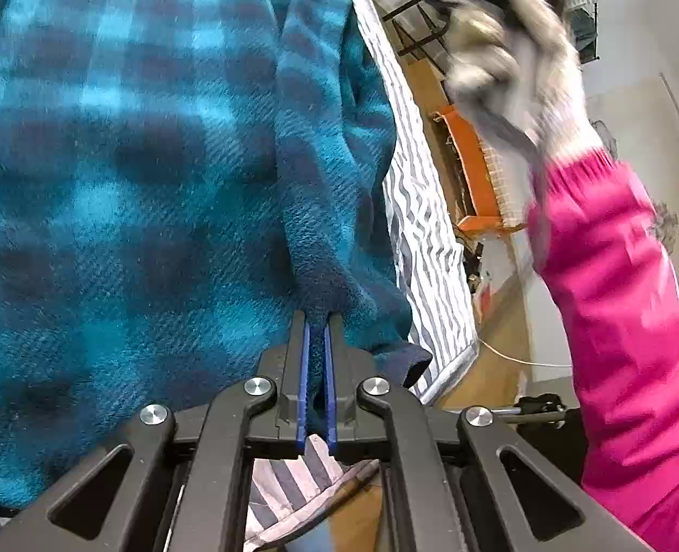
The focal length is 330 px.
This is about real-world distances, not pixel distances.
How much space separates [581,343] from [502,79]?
18.4 centimetres

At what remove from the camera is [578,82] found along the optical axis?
0.13m

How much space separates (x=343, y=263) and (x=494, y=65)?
6.16 inches

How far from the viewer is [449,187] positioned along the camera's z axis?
4.898 ft

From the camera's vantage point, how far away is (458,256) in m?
0.40

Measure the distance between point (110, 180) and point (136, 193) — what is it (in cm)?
1.2

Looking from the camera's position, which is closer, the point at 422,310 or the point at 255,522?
the point at 255,522

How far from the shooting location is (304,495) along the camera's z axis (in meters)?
0.16

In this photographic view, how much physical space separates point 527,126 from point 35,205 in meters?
0.25

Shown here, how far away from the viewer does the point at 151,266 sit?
0.358ft

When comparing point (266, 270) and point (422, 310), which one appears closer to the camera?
point (266, 270)

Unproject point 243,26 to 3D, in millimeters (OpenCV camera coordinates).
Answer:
(-55, -146, 149)

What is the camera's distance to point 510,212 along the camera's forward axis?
1446mm

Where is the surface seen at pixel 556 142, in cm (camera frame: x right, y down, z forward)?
(13.8, -7.8, 16.3)

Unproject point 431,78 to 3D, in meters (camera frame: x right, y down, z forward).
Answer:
(0.543, -1.093, 1.574)

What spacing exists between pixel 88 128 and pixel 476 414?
158 millimetres

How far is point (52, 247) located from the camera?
0.08 meters

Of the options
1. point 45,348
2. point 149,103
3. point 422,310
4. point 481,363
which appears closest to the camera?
point 45,348

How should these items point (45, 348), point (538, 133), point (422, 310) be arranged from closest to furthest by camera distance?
point (45, 348), point (538, 133), point (422, 310)

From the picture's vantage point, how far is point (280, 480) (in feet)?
0.50

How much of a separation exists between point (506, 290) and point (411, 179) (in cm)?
214.8

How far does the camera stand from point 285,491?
15.1cm
